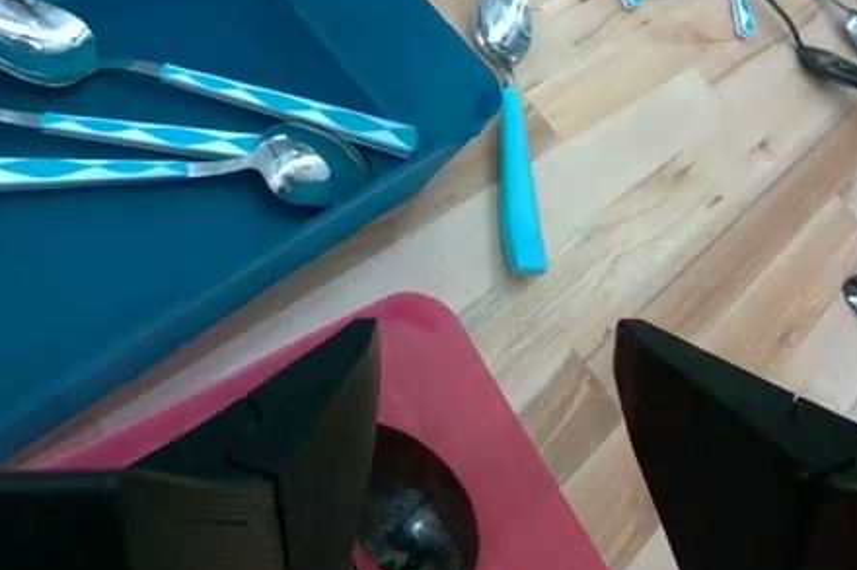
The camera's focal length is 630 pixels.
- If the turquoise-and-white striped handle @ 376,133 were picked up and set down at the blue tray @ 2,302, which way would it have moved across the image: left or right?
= left
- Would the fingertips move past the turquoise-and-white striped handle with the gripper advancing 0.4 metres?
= yes
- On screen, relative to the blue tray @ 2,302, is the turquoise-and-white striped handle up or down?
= up
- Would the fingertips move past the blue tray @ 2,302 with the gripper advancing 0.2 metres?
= yes
